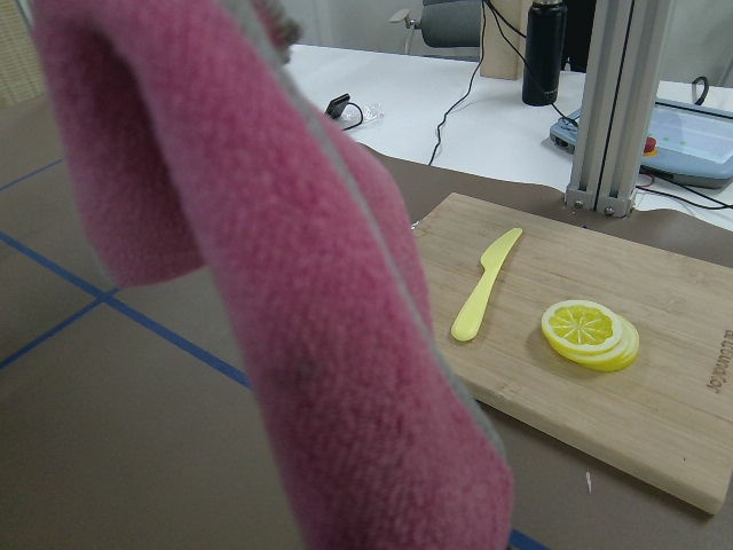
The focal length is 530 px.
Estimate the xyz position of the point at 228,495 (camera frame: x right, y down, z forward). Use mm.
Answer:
(-99, 157, 375)

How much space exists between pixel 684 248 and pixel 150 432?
20.42 inches

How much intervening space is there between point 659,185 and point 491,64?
56.8cm

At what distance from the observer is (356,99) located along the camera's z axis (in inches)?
48.70

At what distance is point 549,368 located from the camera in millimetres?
409

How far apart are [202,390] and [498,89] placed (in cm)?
98.9

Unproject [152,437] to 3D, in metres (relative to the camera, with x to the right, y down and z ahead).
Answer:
(-0.171, 0.131, 0.422)

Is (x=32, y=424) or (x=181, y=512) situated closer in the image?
(x=181, y=512)

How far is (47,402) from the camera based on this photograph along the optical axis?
18.25 inches

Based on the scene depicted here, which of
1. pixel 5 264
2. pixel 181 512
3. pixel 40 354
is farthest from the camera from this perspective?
pixel 5 264

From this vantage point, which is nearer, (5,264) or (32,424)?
(32,424)

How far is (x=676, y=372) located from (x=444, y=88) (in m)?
0.973

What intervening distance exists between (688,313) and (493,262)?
16.7cm

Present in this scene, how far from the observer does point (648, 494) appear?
341 mm

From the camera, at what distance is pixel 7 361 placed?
511mm

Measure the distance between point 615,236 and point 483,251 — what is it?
0.132 meters

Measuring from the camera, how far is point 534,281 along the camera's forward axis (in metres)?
0.488

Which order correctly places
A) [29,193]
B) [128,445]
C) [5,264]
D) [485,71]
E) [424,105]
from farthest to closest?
[485,71] > [424,105] > [29,193] > [5,264] > [128,445]

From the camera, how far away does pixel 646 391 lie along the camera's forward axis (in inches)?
15.11

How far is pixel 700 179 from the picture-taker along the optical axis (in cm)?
77.5

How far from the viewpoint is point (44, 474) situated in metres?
0.406

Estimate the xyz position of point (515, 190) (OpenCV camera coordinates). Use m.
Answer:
(0.179, -0.099, 0.638)

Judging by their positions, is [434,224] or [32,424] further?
[434,224]
